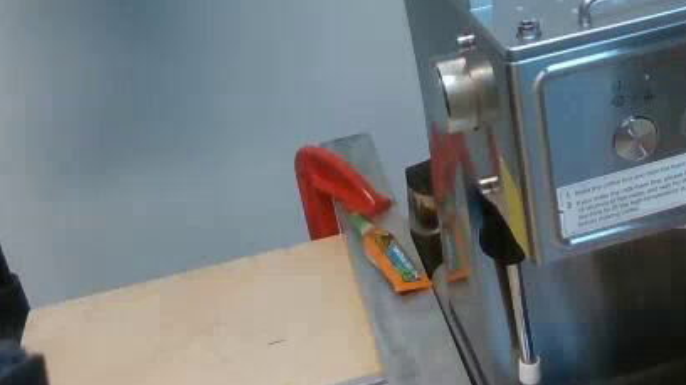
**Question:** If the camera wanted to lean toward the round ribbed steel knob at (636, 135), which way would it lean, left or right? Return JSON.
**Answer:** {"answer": "right"}

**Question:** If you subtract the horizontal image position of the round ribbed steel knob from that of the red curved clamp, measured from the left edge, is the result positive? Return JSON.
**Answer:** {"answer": "no"}

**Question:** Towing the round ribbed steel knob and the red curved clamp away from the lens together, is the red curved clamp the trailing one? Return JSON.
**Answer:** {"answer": "no"}

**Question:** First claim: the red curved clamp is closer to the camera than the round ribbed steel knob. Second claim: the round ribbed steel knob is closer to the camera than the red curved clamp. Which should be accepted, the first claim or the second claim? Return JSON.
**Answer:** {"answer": "the second claim"}

